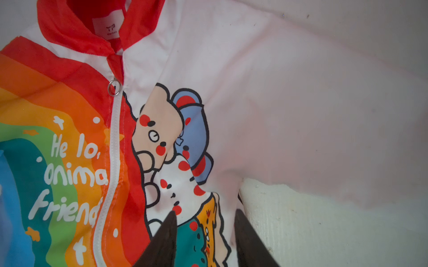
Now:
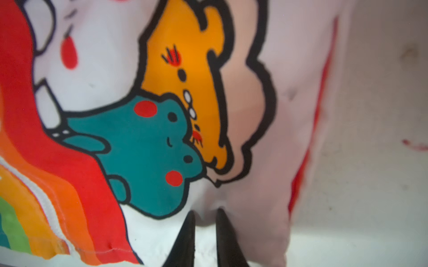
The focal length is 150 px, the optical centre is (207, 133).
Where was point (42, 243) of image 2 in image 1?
out of view
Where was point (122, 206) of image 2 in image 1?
out of view
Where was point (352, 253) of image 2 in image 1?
out of view
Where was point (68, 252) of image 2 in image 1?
out of view
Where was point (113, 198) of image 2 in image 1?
out of view
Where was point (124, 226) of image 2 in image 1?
out of view
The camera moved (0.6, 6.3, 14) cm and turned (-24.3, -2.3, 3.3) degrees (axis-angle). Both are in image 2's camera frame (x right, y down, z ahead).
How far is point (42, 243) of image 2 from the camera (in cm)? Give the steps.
Match in image 1: out of view, so can't triangulate
Depth ~ 14.9 cm
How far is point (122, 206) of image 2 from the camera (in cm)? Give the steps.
Match in image 1: out of view, so can't triangulate
Depth ~ 10.8 cm
